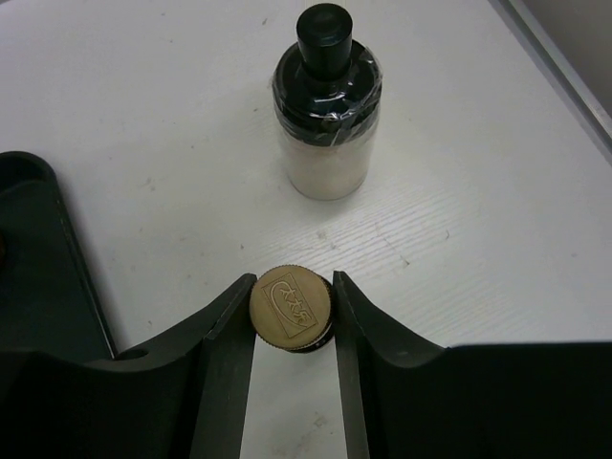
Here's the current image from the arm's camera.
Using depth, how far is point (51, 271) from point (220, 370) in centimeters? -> ~27.2 cm
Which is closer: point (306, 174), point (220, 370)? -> Point (220, 370)
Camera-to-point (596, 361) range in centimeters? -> ~3.3 cm
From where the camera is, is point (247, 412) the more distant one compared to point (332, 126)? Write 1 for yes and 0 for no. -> 1
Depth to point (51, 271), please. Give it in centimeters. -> ~29.0 cm
